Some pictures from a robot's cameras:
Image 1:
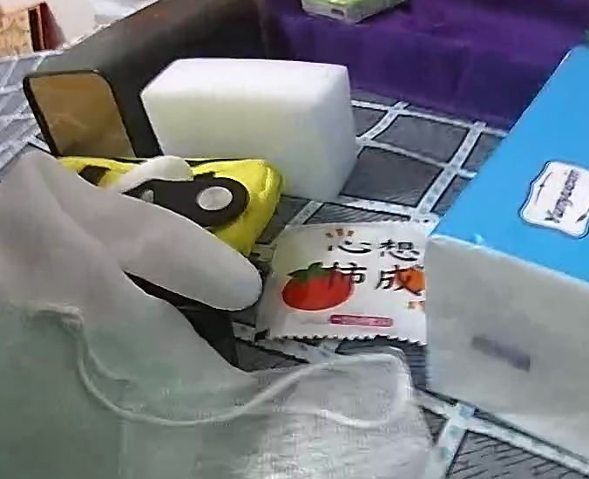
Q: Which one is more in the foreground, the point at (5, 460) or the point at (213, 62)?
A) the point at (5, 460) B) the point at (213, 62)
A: A
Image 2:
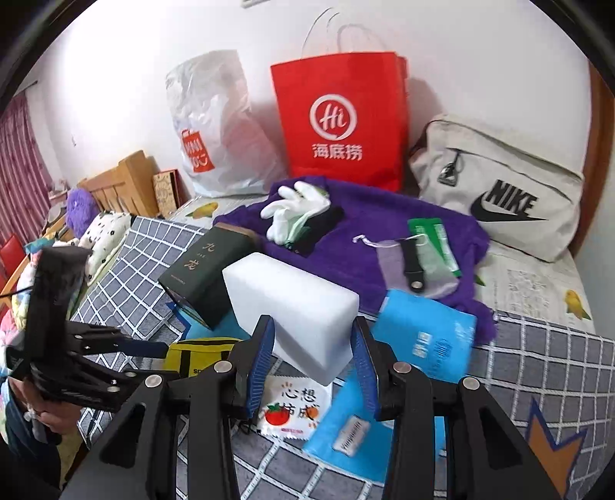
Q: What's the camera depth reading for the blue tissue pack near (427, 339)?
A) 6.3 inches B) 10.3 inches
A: A
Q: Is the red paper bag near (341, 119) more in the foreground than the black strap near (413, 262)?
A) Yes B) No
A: B
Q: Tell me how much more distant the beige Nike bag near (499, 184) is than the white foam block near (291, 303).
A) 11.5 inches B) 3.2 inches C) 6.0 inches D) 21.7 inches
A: C
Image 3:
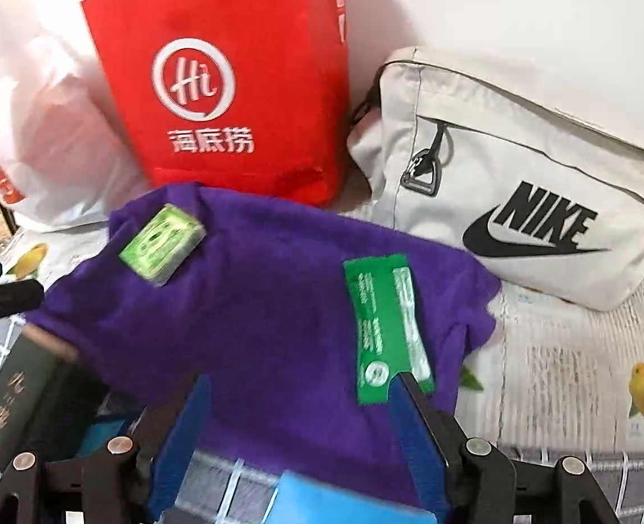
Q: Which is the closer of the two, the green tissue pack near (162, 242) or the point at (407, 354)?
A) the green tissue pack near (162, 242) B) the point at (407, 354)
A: B
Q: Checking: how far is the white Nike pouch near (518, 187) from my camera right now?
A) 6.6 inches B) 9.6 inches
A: B
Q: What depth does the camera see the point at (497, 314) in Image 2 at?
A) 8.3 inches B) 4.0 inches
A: A
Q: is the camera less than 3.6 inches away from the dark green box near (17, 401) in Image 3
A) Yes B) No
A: B
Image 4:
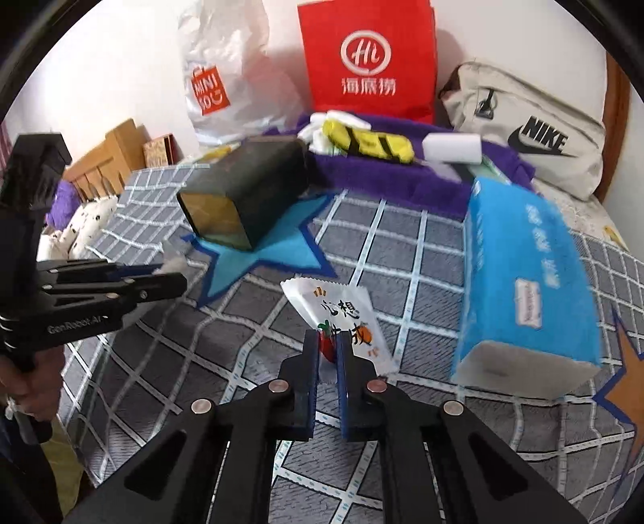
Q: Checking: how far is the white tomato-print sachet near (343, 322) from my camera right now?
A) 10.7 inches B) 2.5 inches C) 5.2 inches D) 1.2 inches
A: C
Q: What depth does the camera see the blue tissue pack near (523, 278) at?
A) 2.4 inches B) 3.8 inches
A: B
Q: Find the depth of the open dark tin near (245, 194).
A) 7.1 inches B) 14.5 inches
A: A
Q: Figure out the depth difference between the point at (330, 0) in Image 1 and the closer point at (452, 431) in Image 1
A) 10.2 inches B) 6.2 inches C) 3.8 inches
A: A
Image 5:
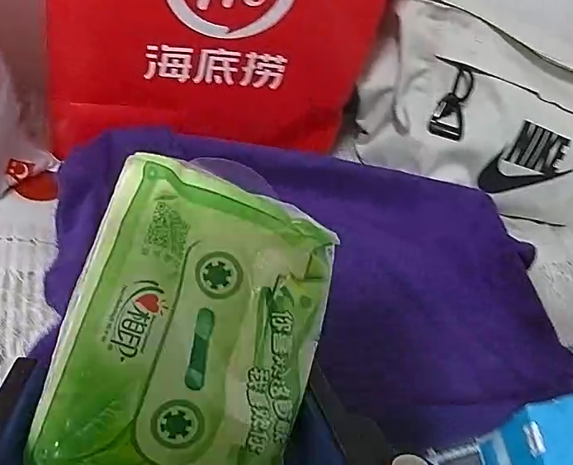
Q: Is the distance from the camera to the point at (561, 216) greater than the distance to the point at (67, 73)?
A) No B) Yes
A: B
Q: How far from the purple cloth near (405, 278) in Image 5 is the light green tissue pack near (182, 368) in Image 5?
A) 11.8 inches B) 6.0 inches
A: A
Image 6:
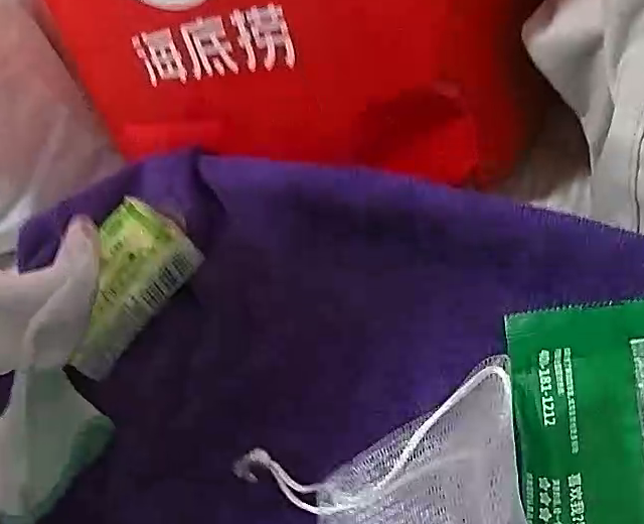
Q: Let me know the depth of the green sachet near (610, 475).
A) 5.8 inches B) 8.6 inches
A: A
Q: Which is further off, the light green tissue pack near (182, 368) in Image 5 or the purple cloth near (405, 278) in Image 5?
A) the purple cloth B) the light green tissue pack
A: A
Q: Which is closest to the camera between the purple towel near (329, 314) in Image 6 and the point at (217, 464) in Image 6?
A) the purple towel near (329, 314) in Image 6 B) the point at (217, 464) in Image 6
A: B
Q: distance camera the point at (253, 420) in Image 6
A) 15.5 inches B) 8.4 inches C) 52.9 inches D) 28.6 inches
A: B
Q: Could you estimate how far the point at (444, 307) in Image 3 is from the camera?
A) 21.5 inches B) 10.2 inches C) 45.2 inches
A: B
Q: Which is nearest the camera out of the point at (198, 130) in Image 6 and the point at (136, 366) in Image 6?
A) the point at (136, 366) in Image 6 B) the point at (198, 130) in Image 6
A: A
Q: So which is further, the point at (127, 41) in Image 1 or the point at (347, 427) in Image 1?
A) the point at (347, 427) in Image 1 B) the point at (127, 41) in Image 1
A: B
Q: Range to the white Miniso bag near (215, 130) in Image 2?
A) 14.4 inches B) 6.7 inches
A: A
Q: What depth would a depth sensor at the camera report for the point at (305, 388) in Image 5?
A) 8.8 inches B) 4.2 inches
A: B
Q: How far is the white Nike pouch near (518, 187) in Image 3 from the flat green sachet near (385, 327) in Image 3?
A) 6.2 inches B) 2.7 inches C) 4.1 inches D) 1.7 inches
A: A
